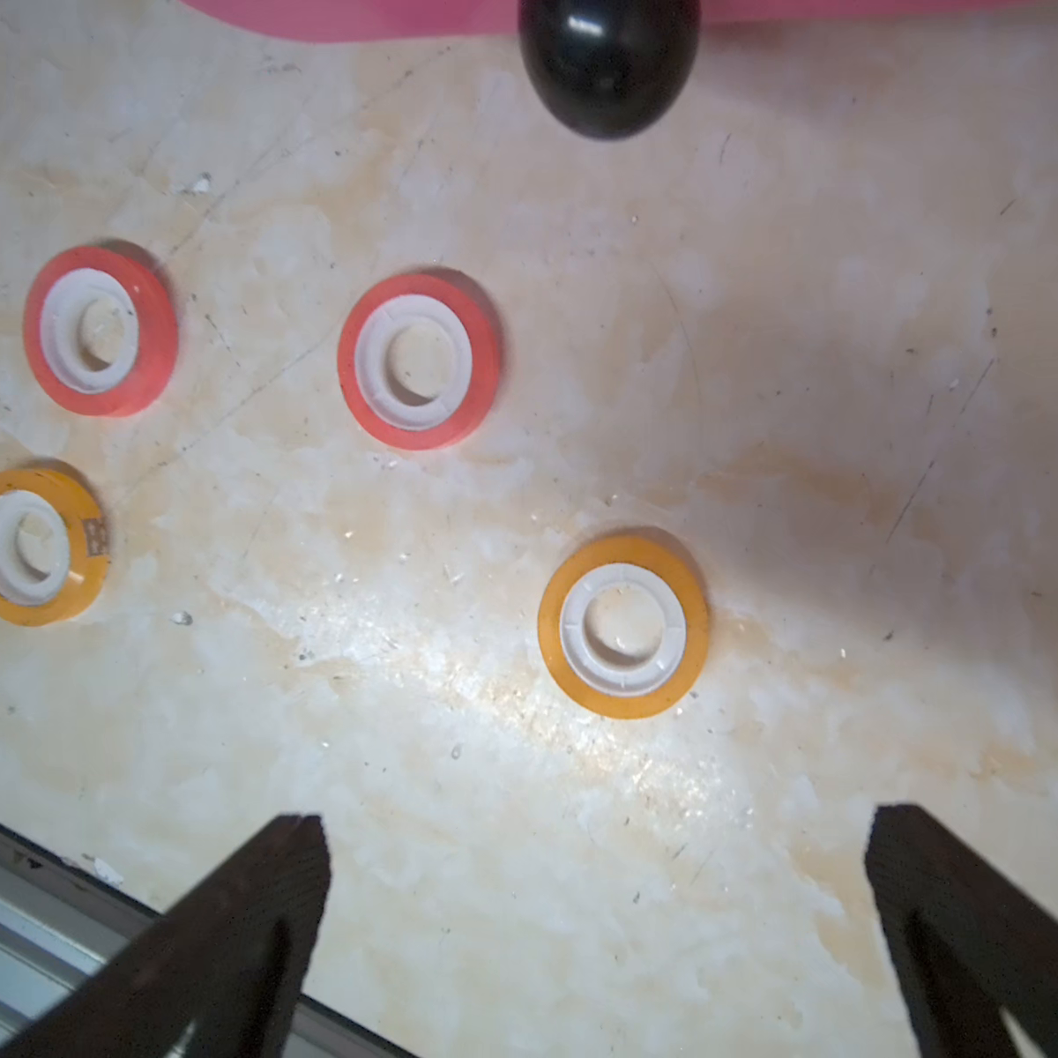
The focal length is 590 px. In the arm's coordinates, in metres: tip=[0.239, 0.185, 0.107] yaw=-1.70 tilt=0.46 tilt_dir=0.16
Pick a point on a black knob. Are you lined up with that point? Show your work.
Black knob: at (611, 53)
Where the gripper would land: (635, 681)
Error right in the image ≈ 0.002 m
Error up in the image ≈ 0.119 m
Image right, in the arm's axes = (cos(yaw), sin(yaw)) = (cos(-1.70), sin(-1.70)) = (-0.129, -0.992)
Image up, in the arm's axes = (-sin(yaw), cos(yaw)) = (0.992, -0.129)
Move = error right * image right + error up * image up = 0.002 * (-0.129, -0.992) + 0.119 * (0.992, -0.129) = (0.118, -0.017) m
New position = tip + move = (0.239, 0.185) + (0.118, -0.017) = (0.357, 0.168) m
Length of the move = sqrt(0.118^2 + (-0.017)^2) = 0.119 m
Lined up (within 0.02 m)? 0.119 >= 0.02, so no
